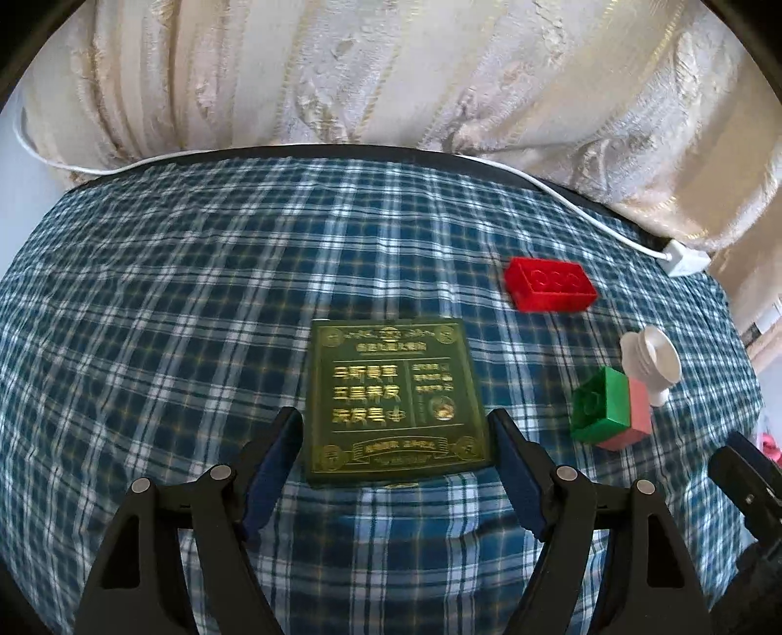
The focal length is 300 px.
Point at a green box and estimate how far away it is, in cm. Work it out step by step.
Pixel: (394, 398)
Opposite edges: (306, 402), (480, 400)
Apparent span = sqrt((480 - 306)^2 + (402 - 400)^2) = 174 px
Real span ≈ 6.4 cm
Distance from the camera = focal length * real span / apparent span = 300 * 6.4 / 174 = 11.0 cm
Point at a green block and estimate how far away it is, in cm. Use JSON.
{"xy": [599, 403], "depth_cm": 12.2}
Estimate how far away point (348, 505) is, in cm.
10.7
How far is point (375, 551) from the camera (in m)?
0.097
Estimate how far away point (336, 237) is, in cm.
19.8
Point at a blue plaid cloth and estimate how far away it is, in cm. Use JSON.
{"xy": [171, 293], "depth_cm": 15.4}
